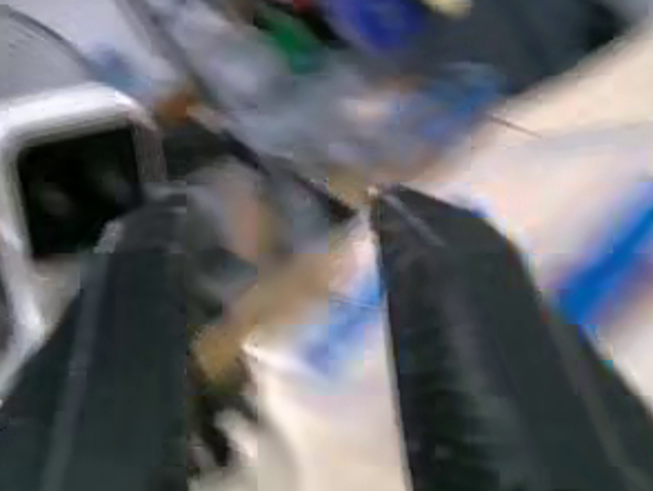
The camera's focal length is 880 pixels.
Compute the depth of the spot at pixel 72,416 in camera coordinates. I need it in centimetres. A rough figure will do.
6
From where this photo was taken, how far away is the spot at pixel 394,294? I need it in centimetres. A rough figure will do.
9
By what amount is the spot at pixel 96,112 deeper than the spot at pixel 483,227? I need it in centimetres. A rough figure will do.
17
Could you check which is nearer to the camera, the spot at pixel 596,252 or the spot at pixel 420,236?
spot at pixel 420,236
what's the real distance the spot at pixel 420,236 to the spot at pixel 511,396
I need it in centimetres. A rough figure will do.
2
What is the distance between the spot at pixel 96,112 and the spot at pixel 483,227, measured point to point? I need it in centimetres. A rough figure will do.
19
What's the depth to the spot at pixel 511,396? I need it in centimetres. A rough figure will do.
7
